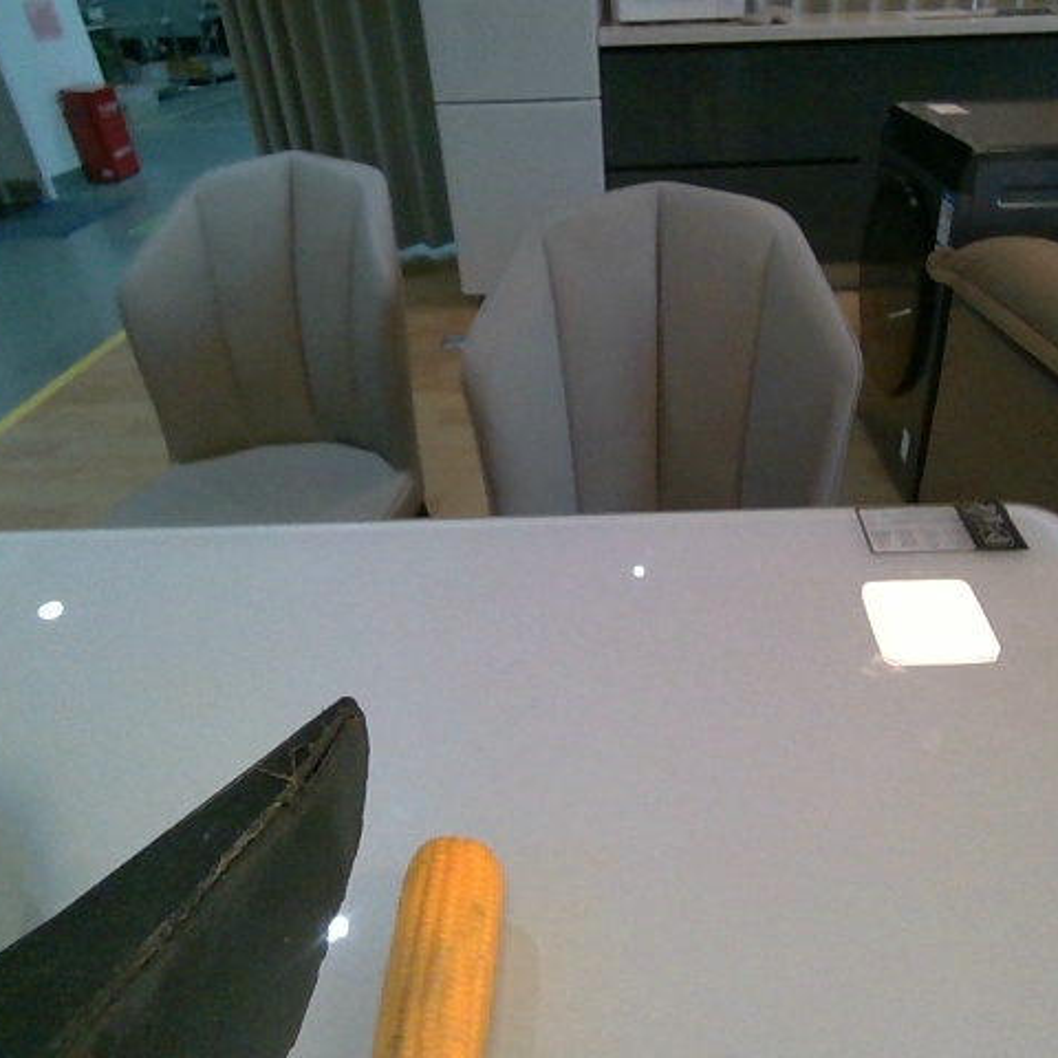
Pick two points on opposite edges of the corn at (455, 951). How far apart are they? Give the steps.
True span: about 4.9 cm
Edges: (392, 943), (499, 958)
Apparent span = sqrt((499 - 392)^2 + (958 - 943)^2) = 108 px
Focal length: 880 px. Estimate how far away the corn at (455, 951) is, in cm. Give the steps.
Depth = focal length * true span / apparent span = 880 * 4.9 / 108 = 39.9 cm
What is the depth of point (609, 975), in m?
0.436
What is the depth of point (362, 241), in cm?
126.7
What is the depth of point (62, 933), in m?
0.065
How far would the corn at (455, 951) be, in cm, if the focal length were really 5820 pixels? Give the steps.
Depth = focal length * true span / apparent span = 5820 * 4.9 / 108 = 264.1 cm
